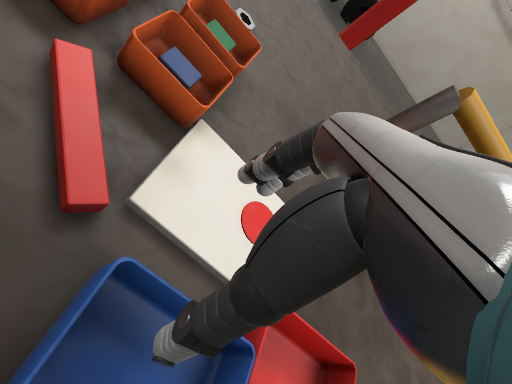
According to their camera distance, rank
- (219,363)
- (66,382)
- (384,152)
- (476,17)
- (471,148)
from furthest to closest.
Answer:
(471,148)
(476,17)
(219,363)
(66,382)
(384,152)

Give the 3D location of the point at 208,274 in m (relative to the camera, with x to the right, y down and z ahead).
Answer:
(-0.044, 0.077, 0.285)

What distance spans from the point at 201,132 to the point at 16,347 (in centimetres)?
22.7

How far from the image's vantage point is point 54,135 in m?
0.24

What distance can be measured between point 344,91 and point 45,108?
596 millimetres

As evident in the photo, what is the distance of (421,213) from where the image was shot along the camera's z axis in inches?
2.50

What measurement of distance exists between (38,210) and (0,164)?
38 mm

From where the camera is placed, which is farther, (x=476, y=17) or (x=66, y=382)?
(x=476, y=17)

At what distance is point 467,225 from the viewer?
57mm

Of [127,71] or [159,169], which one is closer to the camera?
[159,169]

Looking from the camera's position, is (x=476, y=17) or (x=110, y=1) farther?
(x=476, y=17)

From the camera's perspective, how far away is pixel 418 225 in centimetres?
6.2

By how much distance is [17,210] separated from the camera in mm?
203

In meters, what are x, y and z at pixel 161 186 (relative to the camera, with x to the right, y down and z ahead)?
(-0.083, -0.005, 0.269)

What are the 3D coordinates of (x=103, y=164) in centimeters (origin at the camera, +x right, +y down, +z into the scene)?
(-11.6, -2.1, 23.3)

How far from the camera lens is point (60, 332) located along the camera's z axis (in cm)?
16.1

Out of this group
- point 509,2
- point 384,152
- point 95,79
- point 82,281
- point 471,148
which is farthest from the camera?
point 471,148

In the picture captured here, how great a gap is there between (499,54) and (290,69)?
18.972 ft

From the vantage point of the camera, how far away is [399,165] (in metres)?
0.08

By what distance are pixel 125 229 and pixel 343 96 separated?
569 millimetres

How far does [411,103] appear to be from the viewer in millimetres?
5263

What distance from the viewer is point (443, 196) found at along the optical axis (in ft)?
0.21

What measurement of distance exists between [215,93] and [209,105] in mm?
70
